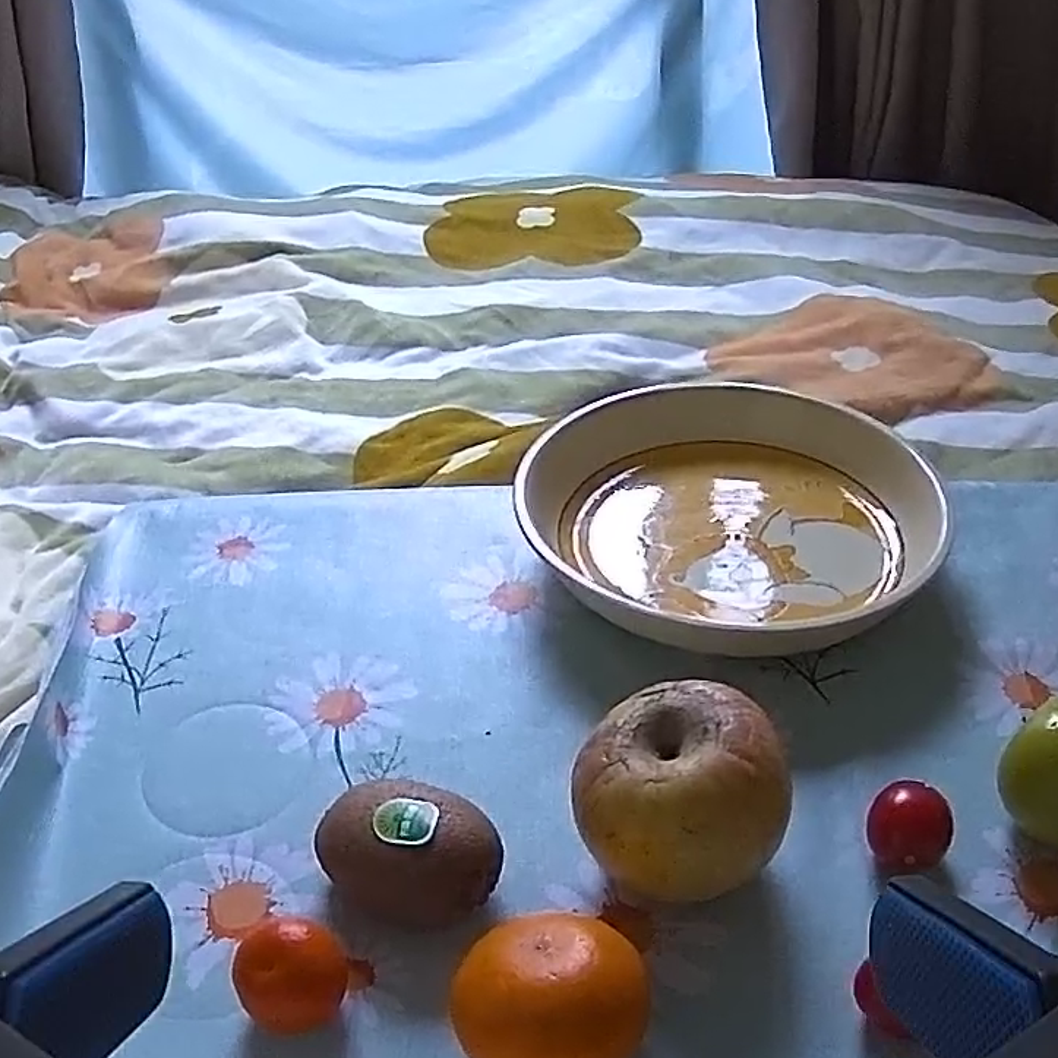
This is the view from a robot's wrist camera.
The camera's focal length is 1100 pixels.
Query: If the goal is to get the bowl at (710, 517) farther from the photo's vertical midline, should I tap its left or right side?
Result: left
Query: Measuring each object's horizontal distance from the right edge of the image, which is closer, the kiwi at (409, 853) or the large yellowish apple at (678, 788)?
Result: the large yellowish apple
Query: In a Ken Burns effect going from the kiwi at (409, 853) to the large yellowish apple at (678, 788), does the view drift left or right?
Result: right
